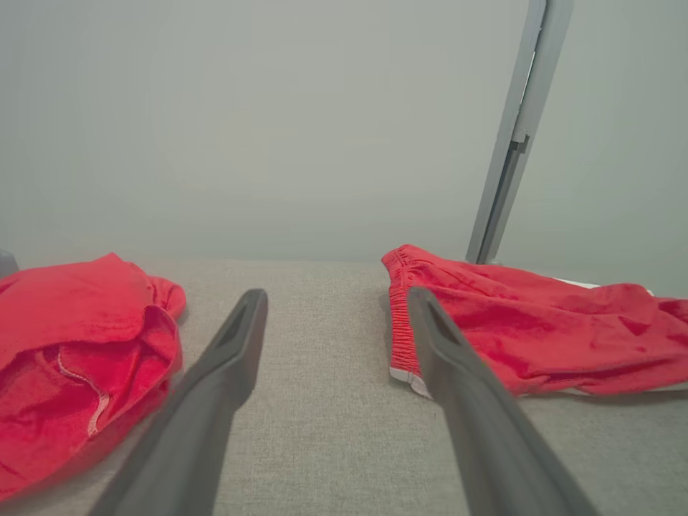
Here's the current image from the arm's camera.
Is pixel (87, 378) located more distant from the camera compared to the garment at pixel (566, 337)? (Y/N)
N

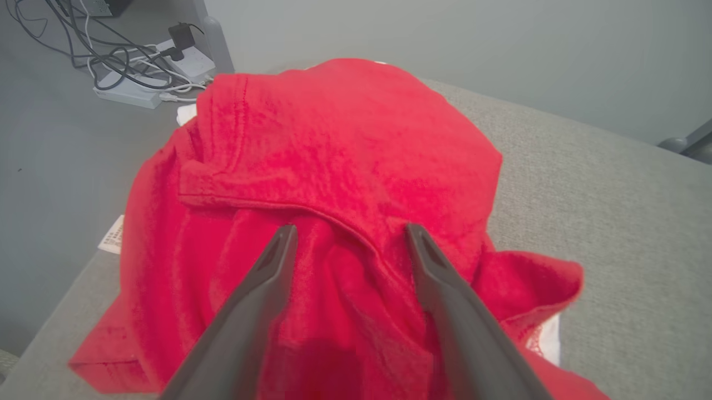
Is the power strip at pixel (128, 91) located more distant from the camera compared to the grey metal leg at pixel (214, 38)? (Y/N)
Y

